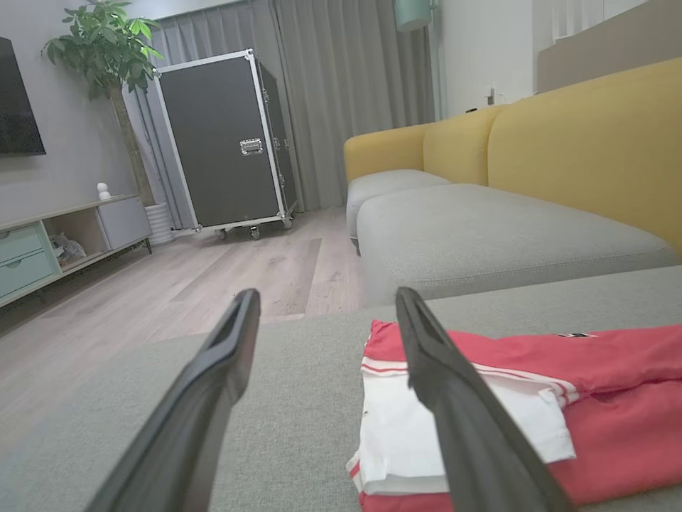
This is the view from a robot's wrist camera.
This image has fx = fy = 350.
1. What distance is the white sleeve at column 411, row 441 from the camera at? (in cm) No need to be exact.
It's roughly 21 cm from the lens.
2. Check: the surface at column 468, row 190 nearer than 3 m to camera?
Yes
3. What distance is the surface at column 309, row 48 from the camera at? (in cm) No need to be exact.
The camera is 331 cm from the surface at column 309, row 48.
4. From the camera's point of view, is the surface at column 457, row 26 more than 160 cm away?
Yes
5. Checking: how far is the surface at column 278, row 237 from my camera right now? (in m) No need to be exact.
Approximately 2.67 m.
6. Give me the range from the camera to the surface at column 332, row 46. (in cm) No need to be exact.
Depth: 331 cm.
